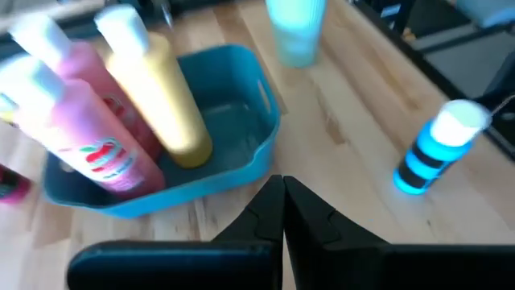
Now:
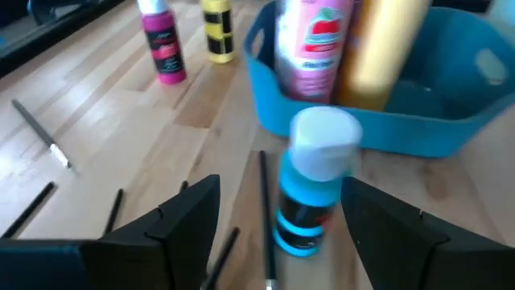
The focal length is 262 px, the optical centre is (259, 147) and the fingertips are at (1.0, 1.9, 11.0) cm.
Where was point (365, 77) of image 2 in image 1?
[174, 144]
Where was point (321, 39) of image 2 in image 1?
[101, 161]
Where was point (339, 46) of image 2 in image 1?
[126, 150]
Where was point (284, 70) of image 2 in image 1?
[95, 183]
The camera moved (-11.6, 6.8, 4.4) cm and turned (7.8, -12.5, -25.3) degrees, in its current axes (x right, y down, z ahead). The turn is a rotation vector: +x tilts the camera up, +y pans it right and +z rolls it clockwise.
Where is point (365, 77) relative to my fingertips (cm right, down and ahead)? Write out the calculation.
In image 1: (174, 144)
Lens distortion: small
Without the rotation = (174, 144) rotated by (-7.8, 12.5, 25.3) degrees = (234, 156)
Shift in x = 234 − 365 = -131 px
Pixels from centre = 234 − 259 = -25 px
Depth = (focal length × move right − pixels from centre × move ahead) ÷ shift = (262 × (-11.6) − (-25) × 4.4) ÷ (-131) = (-3039.2 − (-110)) ÷ (-131) = -2929.2 ÷ (-131) = 22.4 cm
Right of the camera = (x − centre x) × depth ÷ focal length = (365 − 259) × 22.4 ÷ 262 = 9.1 cm
Down from the camera = (y − centre y) × depth ÷ focal length = (77 − 147) × 22.4 ÷ 262 = -6.0 cm
Offset = (right, down, depth) − fingertips = (9.1, -6.0, 22.4) − (1.0, 1.9, 11.0) = (8.1, -7.9, 11.4) cm
Is that point where the fingertips would close? no
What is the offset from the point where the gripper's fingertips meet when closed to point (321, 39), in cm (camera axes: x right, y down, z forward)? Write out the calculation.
In image 1: (101, 161)
Lens distortion: small
Without the rotation = (101, 161) rotated by (-7.8, 12.5, 25.3) degrees = (170, 142)
Shift in x = 170 − 321 = -151 px
Pixels from centre = 170 − 259 = -89 px
Depth = (focal length × move right − pixels from centre × move ahead) ÷ shift = (262 × (-11.6) − (-89) × 4.4) ÷ (-151) = (-3039.2 − (-391.6)) ÷ (-151) = -2647.6 ÷ (-151) = 17.5 cm
Right of the camera = (x − centre x) × depth ÷ focal length = (321 − 259) × 17.5 ÷ 262 = 4.1 cm
Down from the camera = (y − centre y) × depth ÷ focal length = (39 − 147) × 17.5 ÷ 262 = -7.2 cm
Offset = (right, down, depth) − fingertips = (4.1, -7.2, 17.5) − (1.0, 1.9, 11.0) = (3.1, -9.1, 6.5) cm
Is that point where the fingertips would close? no
